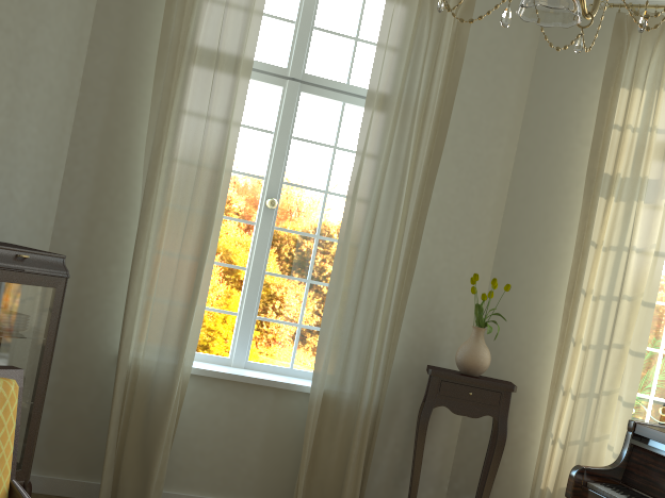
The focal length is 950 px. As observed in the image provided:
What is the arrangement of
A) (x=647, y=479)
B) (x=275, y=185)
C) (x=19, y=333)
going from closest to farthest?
(x=647, y=479) → (x=19, y=333) → (x=275, y=185)

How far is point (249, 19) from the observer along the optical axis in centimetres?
535

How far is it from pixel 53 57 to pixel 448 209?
98.3 inches

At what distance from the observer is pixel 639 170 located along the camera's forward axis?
5.51 m

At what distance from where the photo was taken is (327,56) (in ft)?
19.8

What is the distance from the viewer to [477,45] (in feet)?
19.6

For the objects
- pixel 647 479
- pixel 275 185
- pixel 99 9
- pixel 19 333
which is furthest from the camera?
pixel 275 185

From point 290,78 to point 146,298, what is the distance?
170 cm

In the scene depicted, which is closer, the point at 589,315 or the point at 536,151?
the point at 589,315

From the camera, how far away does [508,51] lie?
237 inches

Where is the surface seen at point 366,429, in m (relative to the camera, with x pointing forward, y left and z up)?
(5.61, -0.20, -1.08)

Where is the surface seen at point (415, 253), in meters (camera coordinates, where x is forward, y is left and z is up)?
(5.71, -0.50, -0.03)

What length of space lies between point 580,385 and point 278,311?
189 cm

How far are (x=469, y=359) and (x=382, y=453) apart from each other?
33.7 inches

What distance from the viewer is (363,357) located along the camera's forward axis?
562 centimetres

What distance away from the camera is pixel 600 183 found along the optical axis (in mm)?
5641

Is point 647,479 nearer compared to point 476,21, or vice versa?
point 647,479

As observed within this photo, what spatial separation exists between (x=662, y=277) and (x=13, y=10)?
13.2 ft

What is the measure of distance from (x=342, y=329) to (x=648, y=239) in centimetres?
184

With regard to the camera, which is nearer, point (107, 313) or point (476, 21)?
point (107, 313)

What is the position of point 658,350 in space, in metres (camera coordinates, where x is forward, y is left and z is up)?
(5.80, -1.99, -0.62)

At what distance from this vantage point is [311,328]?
19.8 feet

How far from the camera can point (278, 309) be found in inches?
236
